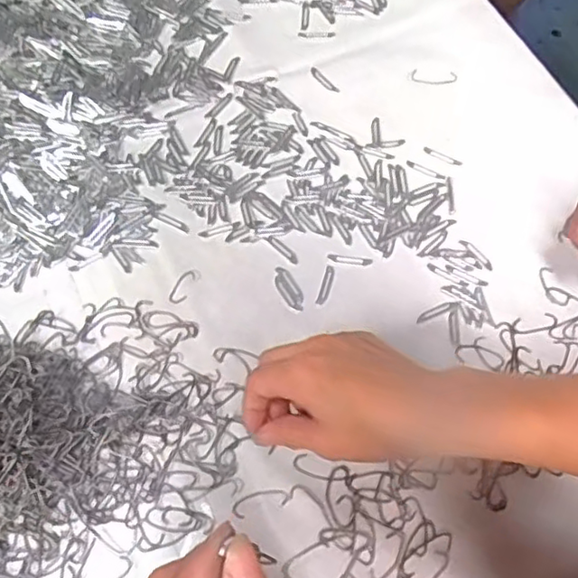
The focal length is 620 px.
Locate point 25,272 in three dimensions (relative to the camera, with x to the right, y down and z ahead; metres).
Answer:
(-0.201, -0.013, 0.471)

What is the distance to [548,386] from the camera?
305 millimetres

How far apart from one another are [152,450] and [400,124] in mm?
334

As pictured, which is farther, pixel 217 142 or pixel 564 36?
pixel 564 36

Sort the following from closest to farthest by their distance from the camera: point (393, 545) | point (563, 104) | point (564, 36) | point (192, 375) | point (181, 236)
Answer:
point (393, 545) < point (192, 375) < point (181, 236) < point (563, 104) < point (564, 36)

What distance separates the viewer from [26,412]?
40.1 centimetres

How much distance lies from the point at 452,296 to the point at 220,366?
181mm

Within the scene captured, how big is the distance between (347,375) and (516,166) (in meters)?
0.285

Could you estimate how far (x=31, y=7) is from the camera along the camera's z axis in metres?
0.554

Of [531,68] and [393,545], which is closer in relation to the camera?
[393,545]

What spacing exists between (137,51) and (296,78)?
0.485 ft

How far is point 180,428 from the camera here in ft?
1.393

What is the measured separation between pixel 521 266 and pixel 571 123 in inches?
5.84

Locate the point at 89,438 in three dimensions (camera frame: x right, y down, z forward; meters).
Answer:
(-0.133, 0.099, 0.411)

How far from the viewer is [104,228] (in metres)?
0.487

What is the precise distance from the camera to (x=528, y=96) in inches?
21.39

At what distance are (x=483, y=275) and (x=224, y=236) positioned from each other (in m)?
0.204

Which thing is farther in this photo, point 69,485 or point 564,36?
point 564,36

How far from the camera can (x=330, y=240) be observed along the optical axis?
487mm

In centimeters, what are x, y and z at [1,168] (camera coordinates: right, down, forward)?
(-22.6, -9.5, 48.6)

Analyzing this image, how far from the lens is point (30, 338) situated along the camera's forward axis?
44.8 centimetres

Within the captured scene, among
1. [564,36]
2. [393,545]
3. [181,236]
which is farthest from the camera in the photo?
[564,36]

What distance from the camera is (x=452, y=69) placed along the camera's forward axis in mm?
557
